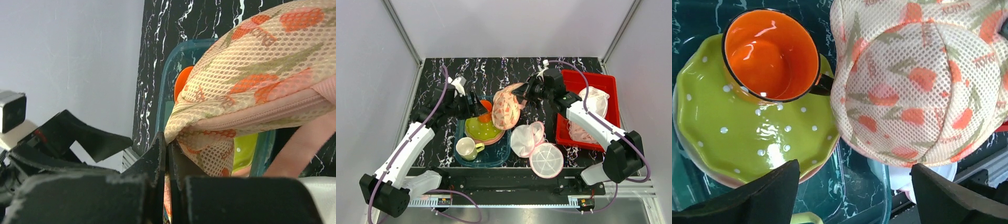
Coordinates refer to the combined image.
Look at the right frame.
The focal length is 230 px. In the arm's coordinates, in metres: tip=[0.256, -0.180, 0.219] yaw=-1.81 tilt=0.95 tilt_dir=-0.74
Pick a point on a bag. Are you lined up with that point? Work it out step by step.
Bag: pixel (923, 81)
Spot straight below the gripper: (779, 141)
Offset right in the image ≈ 0.068 m
Offset up in the image ≈ 0.062 m
Image right, in the arm's axes = (cos(yaw), sin(yaw)) = (cos(-1.81), sin(-1.81)) = (-0.237, -0.972)
Image up, in the arm's axes = (-sin(yaw), cos(yaw)) = (0.972, -0.237)
Move = offset right · image right + offset up · image up = 0.068 · (-0.237, -0.972) + 0.062 · (0.972, -0.237) = (0.044, -0.081) m
New position = tip + move = (0.256, -0.180) + (0.044, -0.081) = (0.300, -0.261) m
Distance to move = √(0.044² + (-0.081)²) = 0.092 m
Lined up (within 0.02 m)? 0.092 ≥ 0.02, so no
